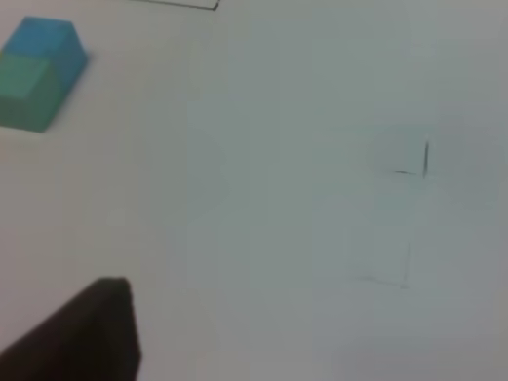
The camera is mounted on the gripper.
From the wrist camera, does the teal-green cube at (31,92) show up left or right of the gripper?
left
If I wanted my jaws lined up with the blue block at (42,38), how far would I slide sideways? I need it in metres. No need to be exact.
left 0.19 m
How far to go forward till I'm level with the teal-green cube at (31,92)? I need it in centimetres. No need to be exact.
approximately 30 cm
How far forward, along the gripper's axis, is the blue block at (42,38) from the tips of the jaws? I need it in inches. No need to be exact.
approximately 13 in
